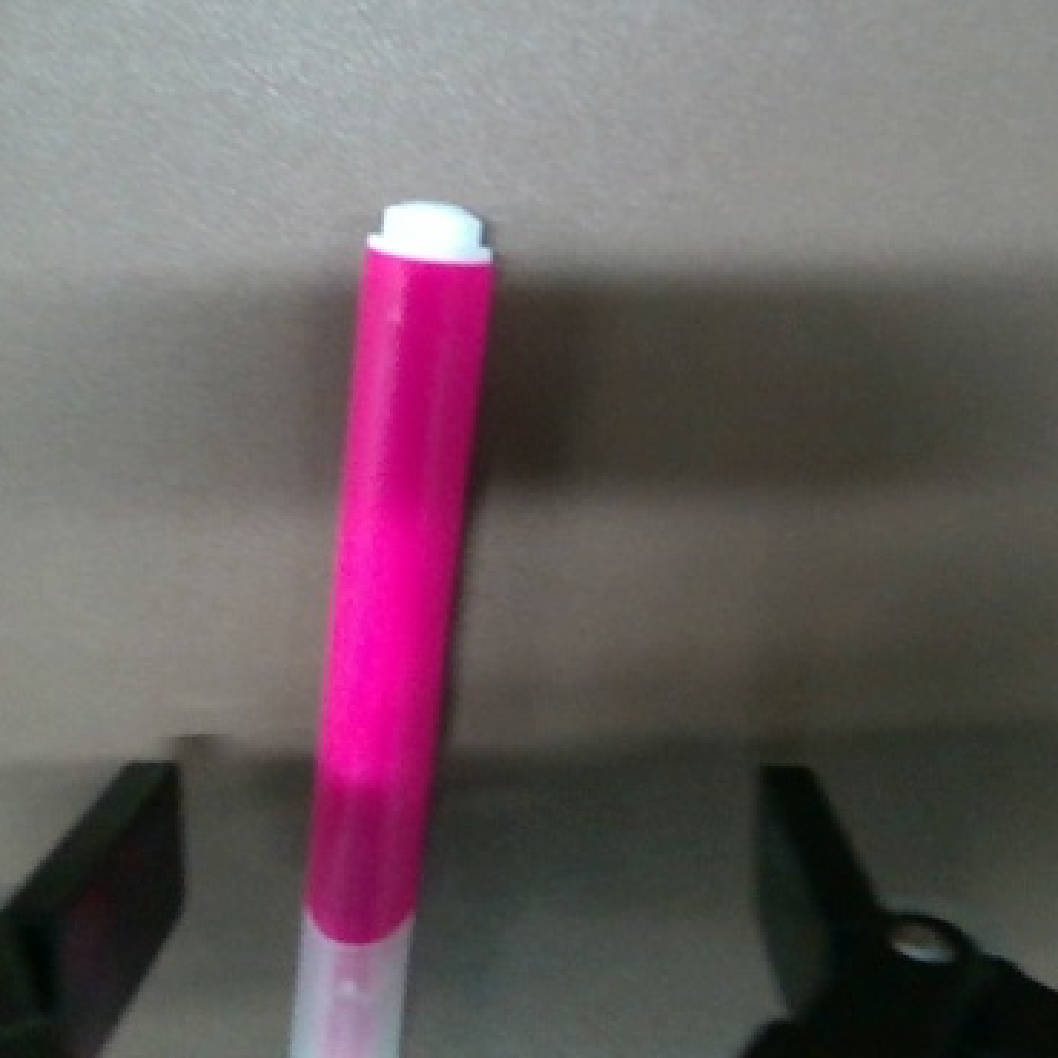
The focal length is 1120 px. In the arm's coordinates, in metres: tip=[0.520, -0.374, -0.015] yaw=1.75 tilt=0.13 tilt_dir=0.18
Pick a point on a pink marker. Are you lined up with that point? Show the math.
Pink marker: at (402, 626)
Where the gripper would land: (469, 802)
Gap right in the image ≈ -0.006 m
Gap up in the image ≈ 0.037 m
Image right, in the arm's axes = (cos(yaw), sin(yaw)) = (cos(1.75), sin(1.75)) = (-0.178, 0.984)
Image up, in the arm's axes = (-sin(yaw), cos(yaw)) = (-0.984, -0.178)
Move = gap right · image right + gap up · image up = -0.006 · (-0.178, 0.984) + 0.037 · (-0.984, -0.178) = (-0.035, -0.012) m
Goal = tip + move = (0.520, -0.374) + (-0.035, -0.012) = (0.485, -0.386) m
Length of the move = √((-0.035)² + (-0.012)²) = 0.037 m
Lined up (within 0.02 m)? 0.037 ≥ 0.02, so no
